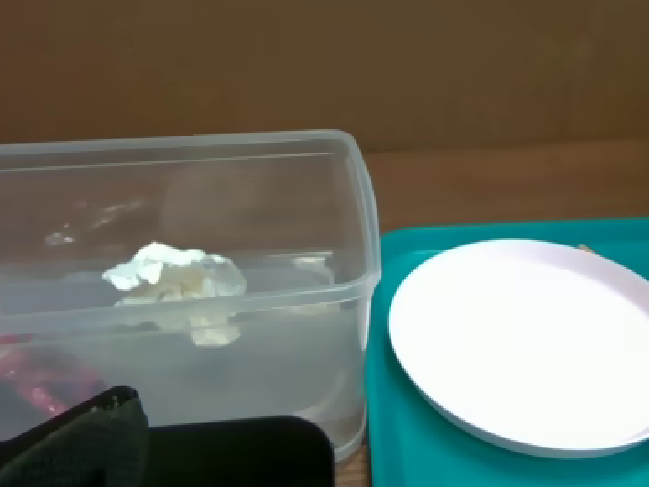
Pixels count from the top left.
Depth estimate for the spot at pixel [324, 476], please.
Roughly 9.9 inches from the viewpoint.

Estimate the depth separation of the spot at pixel [498, 324] relative to the spot at pixel [529, 481].
My estimate is 3.4 inches.

Along the viewing direction, how far away is the spot at pixel [272, 239]?
The spot at pixel [272, 239] sits about 16.8 inches away.

How far does the spot at pixel [111, 193] lie from the point of view of this shot?
Close to 15.9 inches.

Is the spot at pixel [522, 368] nearer the camera than the spot at pixel [12, 172], or is it the reverse?
Looks like the spot at pixel [522, 368].

How much distance lies between the spot at pixel [12, 172] and the spot at pixel [529, 481], point to point?
The distance is about 14.6 inches.

